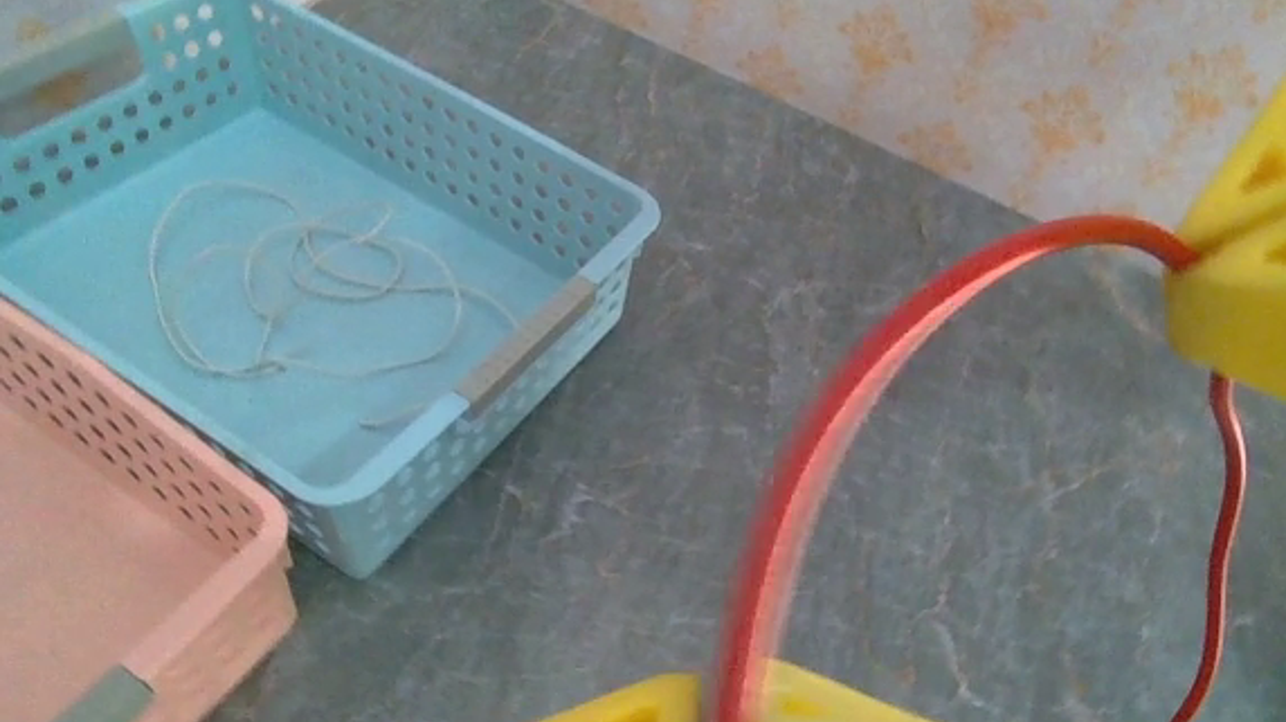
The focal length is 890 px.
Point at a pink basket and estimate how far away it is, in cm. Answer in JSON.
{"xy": [142, 547], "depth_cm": 35.8}
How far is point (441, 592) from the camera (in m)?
0.372
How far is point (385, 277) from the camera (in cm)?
46.5
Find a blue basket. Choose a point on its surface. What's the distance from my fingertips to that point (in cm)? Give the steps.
Where the fingertips would meet: at (719, 707), depth ≈ 9.4 cm
Blue basket: at (252, 91), depth ≈ 51.8 cm
Ahead = object depth − fingertip depth = 51.8 − 9.4 = 42.4 cm
Right of the fingertips ≈ -27.0 cm
Down from the fingertips ≈ -20.5 cm
Straight-line distance = √(ahead² + right² + down²) = √(42.4² + (-27.0)² + (-20.5)²) = 54.3 cm
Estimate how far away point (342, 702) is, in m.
0.339
